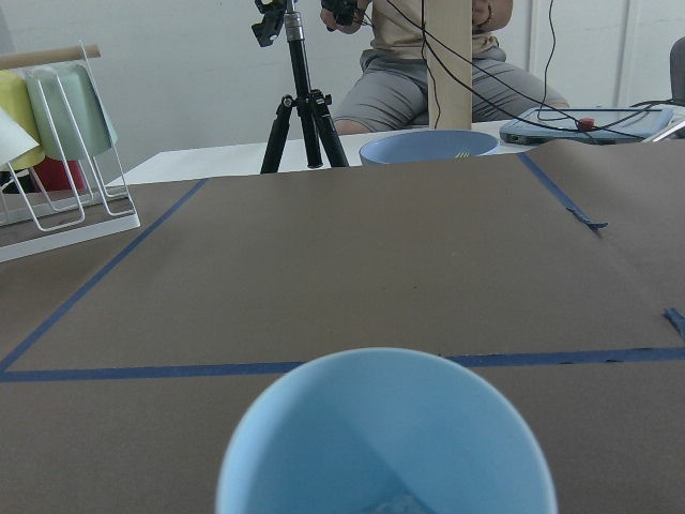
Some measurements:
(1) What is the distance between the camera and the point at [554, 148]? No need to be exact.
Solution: approximately 0.59 meters
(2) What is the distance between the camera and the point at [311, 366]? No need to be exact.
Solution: approximately 0.18 meters
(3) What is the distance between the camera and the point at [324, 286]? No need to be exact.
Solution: approximately 0.36 meters
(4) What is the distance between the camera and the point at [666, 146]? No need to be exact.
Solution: approximately 0.57 meters
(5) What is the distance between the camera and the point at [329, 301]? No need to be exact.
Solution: approximately 0.34 meters
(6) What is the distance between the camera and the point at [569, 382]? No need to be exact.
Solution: approximately 0.25 meters
